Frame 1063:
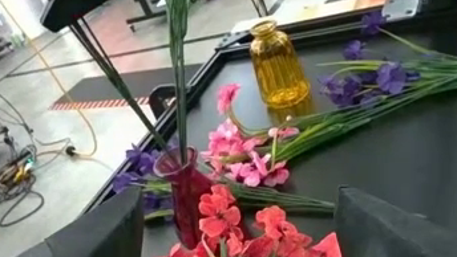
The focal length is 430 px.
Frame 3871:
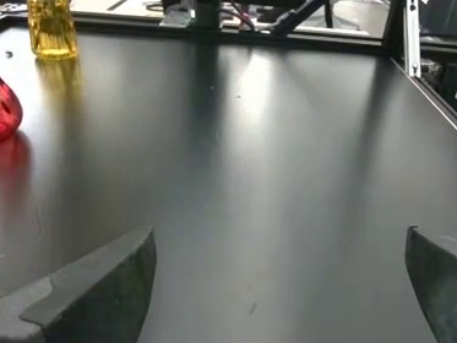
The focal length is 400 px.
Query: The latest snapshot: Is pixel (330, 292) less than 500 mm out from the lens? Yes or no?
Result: yes
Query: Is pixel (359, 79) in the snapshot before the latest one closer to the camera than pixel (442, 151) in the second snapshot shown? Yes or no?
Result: no
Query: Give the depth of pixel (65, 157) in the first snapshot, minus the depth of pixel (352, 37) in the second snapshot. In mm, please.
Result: 1911
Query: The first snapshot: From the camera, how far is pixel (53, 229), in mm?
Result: 2068
